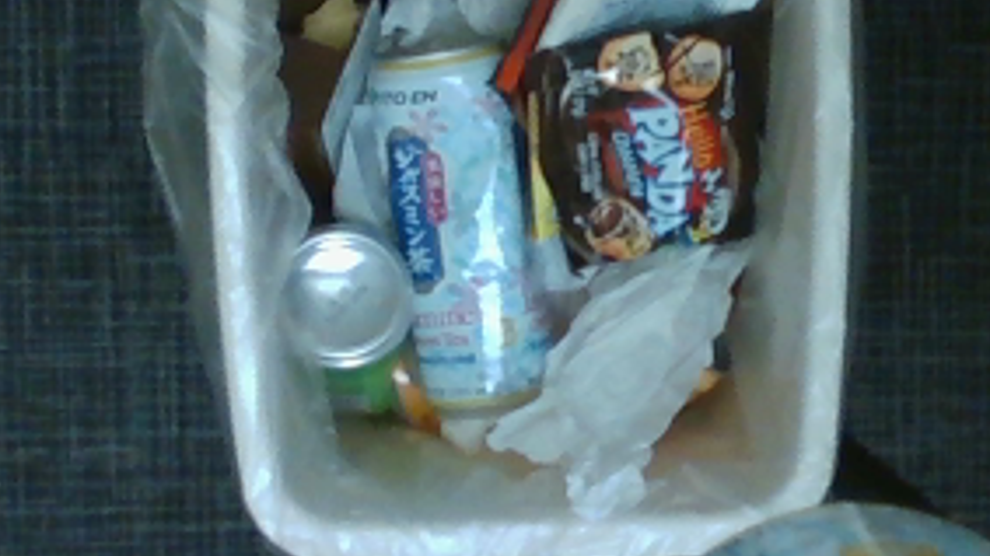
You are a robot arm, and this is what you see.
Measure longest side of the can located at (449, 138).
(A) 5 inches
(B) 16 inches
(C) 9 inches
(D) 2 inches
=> A
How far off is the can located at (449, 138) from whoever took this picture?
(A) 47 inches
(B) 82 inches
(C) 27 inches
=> C
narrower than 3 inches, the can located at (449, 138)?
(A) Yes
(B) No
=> A
